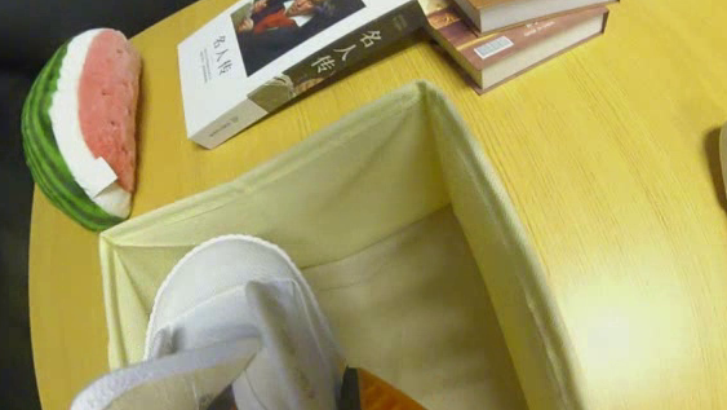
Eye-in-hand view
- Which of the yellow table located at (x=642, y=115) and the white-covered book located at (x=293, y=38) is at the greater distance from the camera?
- The white-covered book.
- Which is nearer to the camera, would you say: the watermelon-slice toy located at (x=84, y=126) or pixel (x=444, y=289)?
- Pixel (x=444, y=289).
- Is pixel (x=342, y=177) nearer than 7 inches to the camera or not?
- Nope.
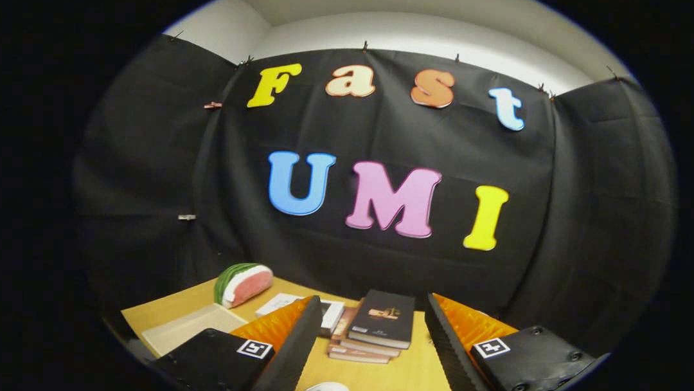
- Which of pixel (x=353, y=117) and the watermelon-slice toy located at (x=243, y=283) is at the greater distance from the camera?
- Pixel (x=353, y=117).
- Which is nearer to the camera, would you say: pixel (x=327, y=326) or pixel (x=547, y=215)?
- Pixel (x=327, y=326).
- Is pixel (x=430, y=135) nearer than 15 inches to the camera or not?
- Nope.
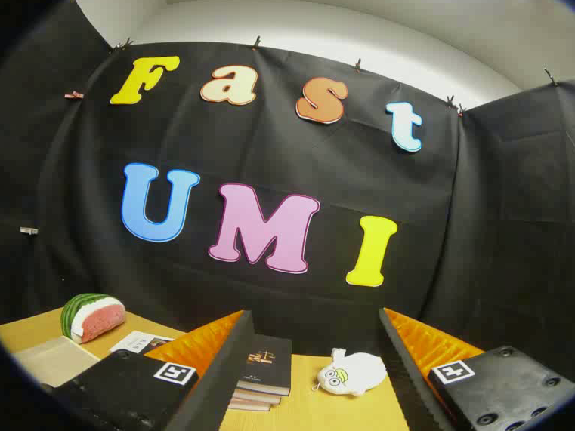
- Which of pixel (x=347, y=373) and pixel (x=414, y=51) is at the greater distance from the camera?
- Pixel (x=414, y=51).
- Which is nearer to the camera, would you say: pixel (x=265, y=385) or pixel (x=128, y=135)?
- Pixel (x=265, y=385).
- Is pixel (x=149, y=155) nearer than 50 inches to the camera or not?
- Yep.
